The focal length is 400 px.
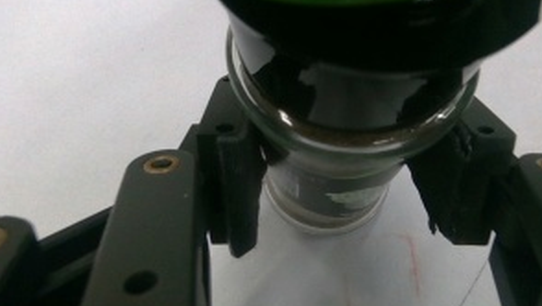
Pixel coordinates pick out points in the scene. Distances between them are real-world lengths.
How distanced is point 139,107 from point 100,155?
22mm

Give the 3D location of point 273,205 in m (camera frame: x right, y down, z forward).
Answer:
(0.001, 0.017, 0.130)

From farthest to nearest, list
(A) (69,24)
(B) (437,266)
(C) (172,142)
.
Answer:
(A) (69,24)
(C) (172,142)
(B) (437,266)

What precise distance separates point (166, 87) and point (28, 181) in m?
0.06

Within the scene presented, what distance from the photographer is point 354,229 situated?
12.9 cm

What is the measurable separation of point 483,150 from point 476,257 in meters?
0.08

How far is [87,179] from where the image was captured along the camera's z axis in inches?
5.62

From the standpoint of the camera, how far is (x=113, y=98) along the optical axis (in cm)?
15.3

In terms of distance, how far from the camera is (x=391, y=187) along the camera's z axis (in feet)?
0.44

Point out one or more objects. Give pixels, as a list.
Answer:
- jar (353,94)

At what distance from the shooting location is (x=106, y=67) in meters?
0.16

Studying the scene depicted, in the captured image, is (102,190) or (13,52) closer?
(102,190)

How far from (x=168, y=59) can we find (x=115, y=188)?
0.172ft

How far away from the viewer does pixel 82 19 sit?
0.17m

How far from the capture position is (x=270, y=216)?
5.26 inches

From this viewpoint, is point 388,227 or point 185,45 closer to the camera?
point 388,227

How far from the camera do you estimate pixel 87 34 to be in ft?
0.54

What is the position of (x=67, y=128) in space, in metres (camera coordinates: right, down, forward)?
(-0.072, -0.009, 0.150)
